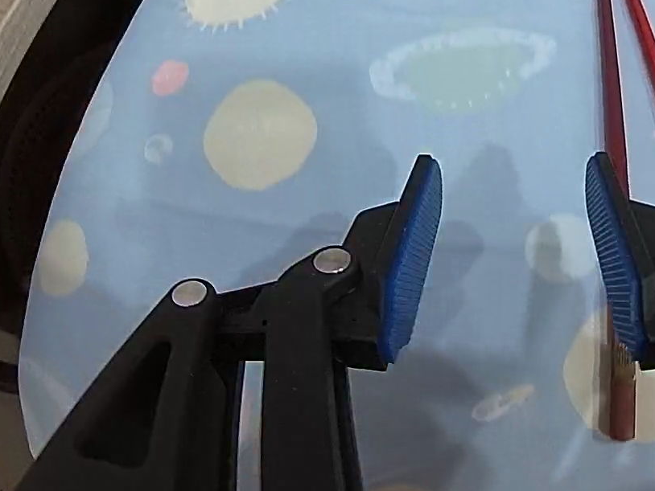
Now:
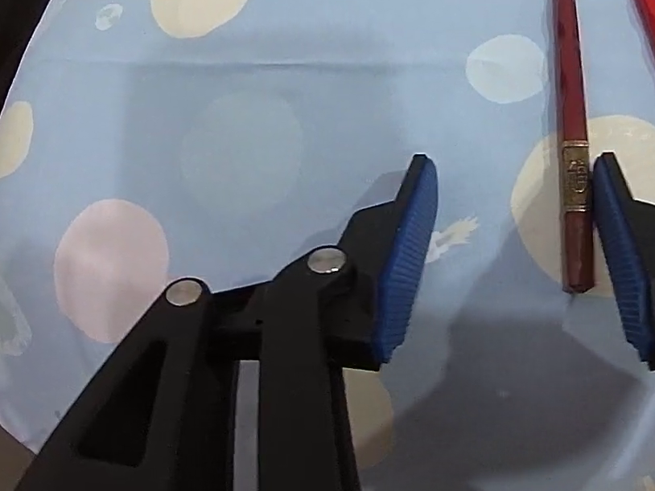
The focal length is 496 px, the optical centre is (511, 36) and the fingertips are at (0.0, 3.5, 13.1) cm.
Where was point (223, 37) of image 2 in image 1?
[283, 195]
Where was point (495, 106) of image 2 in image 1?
[550, 284]
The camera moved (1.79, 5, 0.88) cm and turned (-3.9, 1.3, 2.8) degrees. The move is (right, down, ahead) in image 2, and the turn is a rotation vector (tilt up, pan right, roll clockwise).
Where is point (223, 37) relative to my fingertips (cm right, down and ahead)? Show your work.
Same point in image 1: (283, 195)
Lens distortion: too large to triangulate
Depth by eye ≈ 15.0 cm
Right of the camera ≈ -9.9 cm
Down from the camera ≈ 0.0 cm
Offset = (right, down, depth) - fingertips = (-9.9, 0.0, 15.0) - (0.0, 3.5, 13.1) = (-9.9, -3.5, 1.9) cm
Would closing now pinch that exact spot? no
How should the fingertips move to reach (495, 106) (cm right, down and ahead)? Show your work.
Same point in image 1: (550, 284)
Lens distortion: too large to triangulate
Depth by eye ≈ 14.2 cm
Right of the camera = (x - centre x) * depth / focal length = (495 - 511) * 14.2 / 496 = -0.5 cm
Down from the camera = (y - centre y) * depth / focal length = (106 - 36) * 14.2 / 496 = 2.0 cm
Offset = (right, down, depth) - fingertips = (-0.5, 2.0, 14.2) - (0.0, 3.5, 13.1) = (-0.5, -1.5, 1.1) cm
Would closing now pinch that exact spot? maybe
